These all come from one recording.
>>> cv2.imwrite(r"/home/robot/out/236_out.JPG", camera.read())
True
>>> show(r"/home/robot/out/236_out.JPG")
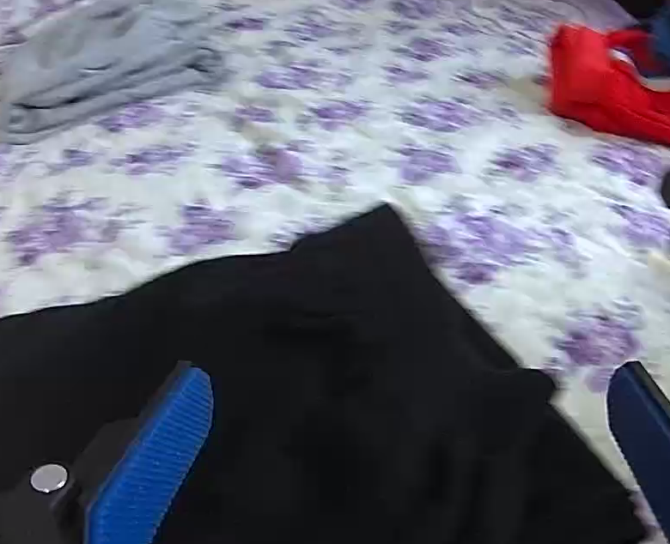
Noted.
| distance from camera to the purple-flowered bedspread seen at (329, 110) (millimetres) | 426 |
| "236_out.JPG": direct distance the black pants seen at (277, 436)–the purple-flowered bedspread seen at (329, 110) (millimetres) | 315 |
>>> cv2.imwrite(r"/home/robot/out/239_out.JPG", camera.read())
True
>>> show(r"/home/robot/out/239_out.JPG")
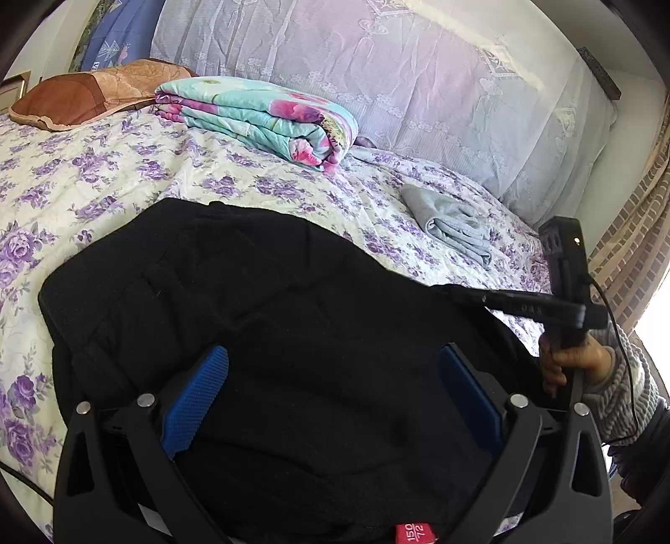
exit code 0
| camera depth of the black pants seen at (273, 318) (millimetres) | 125 |
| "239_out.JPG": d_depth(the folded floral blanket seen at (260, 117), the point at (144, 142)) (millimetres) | 140 |
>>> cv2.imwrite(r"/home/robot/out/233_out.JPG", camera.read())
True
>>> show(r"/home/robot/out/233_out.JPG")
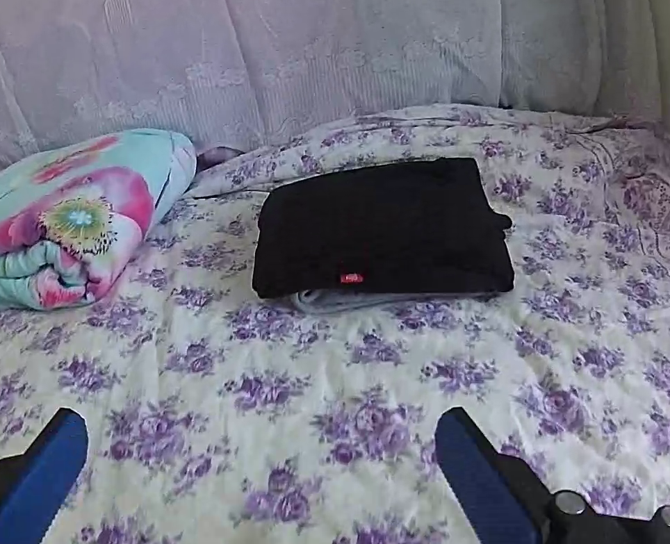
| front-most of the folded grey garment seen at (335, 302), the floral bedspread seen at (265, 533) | floral bedspread |
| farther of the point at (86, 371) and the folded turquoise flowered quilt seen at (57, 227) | folded turquoise flowered quilt seen at (57, 227) |
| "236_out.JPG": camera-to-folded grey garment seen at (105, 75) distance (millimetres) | 442 |
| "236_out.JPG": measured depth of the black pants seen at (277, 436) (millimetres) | 176 |
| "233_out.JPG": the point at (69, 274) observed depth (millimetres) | 400 |
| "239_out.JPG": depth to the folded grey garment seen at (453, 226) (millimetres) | 503 |
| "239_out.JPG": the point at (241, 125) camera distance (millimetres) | 400 |
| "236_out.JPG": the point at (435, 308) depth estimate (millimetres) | 221 |
